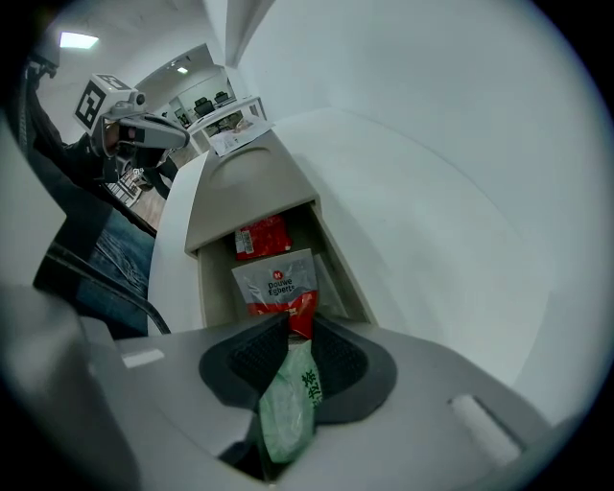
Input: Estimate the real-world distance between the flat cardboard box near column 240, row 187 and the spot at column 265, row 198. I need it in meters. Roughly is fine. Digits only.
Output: 0.04
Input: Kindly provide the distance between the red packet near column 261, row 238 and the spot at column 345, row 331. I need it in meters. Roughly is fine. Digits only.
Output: 0.11
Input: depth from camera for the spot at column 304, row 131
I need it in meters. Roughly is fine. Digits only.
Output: 0.31
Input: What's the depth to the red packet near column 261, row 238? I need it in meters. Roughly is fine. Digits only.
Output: 0.15
